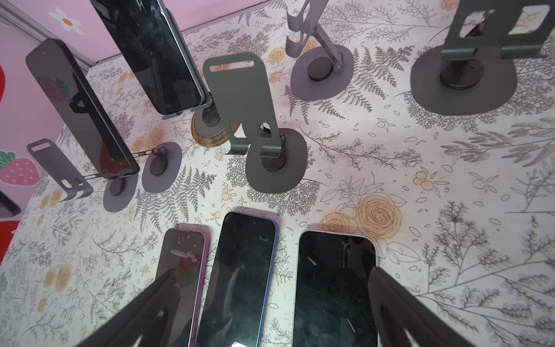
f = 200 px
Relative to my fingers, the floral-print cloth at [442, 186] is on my right.
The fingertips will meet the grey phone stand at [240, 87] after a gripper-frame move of 2.6 centimeters to the left, 7.1 centimeters up and 11.0 centimeters forward.
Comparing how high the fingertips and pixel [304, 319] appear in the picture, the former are higher.
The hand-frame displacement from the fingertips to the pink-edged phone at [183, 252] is 11.0 centimeters to the left, 10.9 centimeters down and 11.3 centimeters forward.
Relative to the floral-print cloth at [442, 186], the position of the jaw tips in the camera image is lower.
